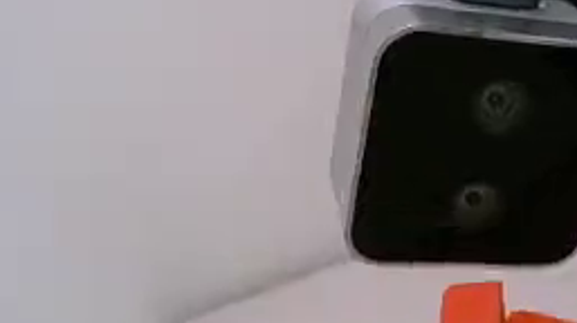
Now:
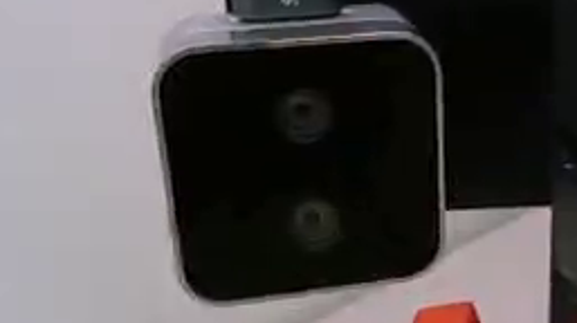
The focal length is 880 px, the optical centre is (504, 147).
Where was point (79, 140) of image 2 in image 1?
[109, 69]
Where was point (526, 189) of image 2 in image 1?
moved
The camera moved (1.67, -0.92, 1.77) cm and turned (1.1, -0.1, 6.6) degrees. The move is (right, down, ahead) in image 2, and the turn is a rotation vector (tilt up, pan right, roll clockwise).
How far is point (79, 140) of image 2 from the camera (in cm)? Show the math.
Same point in image 1: (109, 69)
Lens distortion: small
Without the rotation = (109, 69) rotated by (-1.1, 0.1, -6.6) degrees = (106, 132)
Parallax in x = 106 - 79 = 27 px
Pixels from centre = 106 - 504 = -398 px
Depth = (focal length · move right - pixels from centre · move ahead) / parallax = (880 · 1.67 - (-398) · 1.77) / 27 = (1469.6 - (-704.46)) / 27 = 2174.06 / 27 = 80.5 cm
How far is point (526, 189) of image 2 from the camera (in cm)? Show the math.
Same point in image 1: it moved, so can't triangulate
Estimated depth ≈ 15.2 cm
